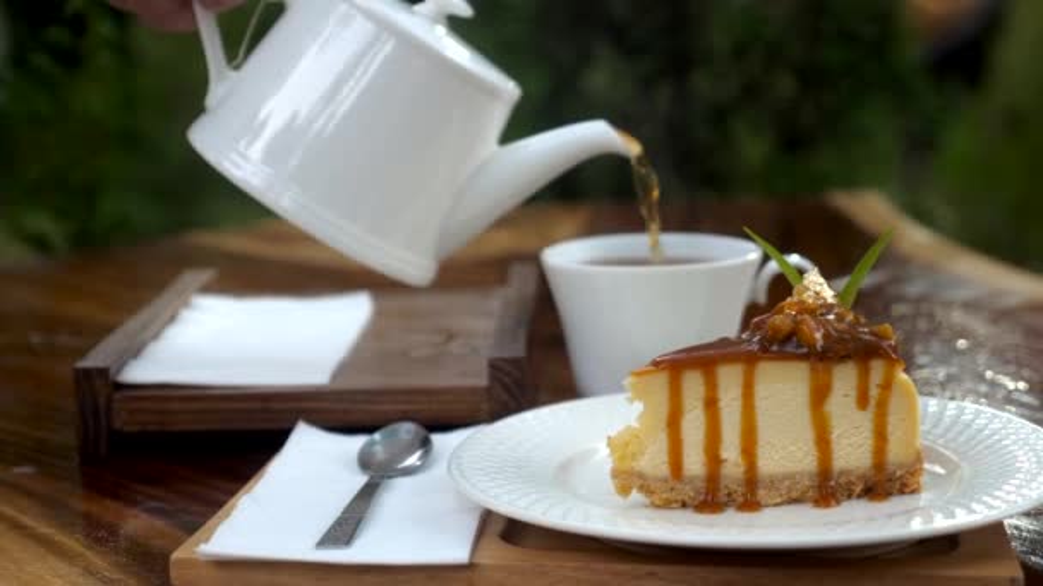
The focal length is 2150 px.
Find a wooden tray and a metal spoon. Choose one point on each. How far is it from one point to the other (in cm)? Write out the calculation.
Wooden tray: pixel (362, 389), depth ≈ 83.7 cm
Metal spoon: pixel (379, 466), depth ≈ 77.0 cm
Gap in the image plane ≈ 2.7 cm
Depth gap = 83.7 - 77.0 = 6.7 cm
Total distance = √(gap in the image plane² + depth gap²) = √(2.7² + 6.7²) = 7.2 cm
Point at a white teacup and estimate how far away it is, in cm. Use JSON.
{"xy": [647, 298], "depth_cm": 85.7}
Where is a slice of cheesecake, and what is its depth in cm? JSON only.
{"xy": [774, 415], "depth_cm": 72.8}
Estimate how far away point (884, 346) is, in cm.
72.5
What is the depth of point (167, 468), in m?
0.817
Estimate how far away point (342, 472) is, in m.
0.773
